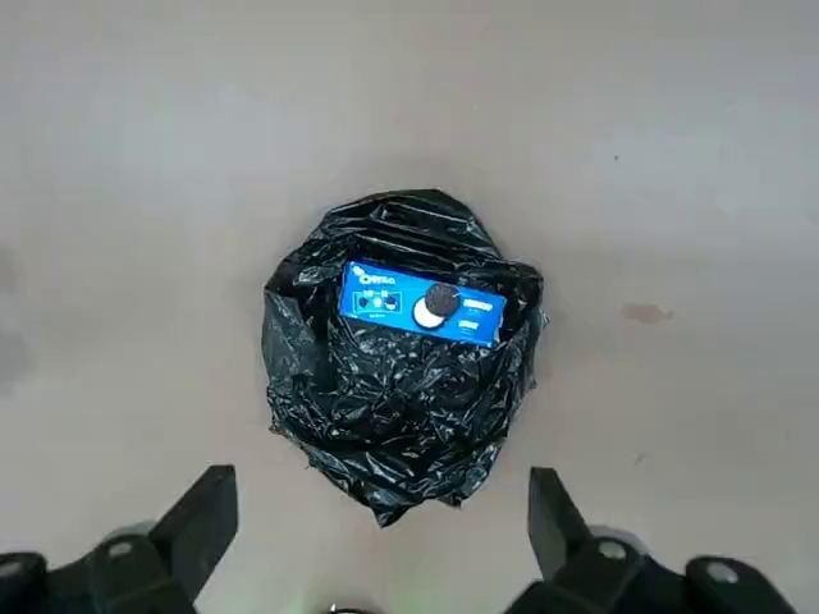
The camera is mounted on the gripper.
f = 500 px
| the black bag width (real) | 33.0cm |
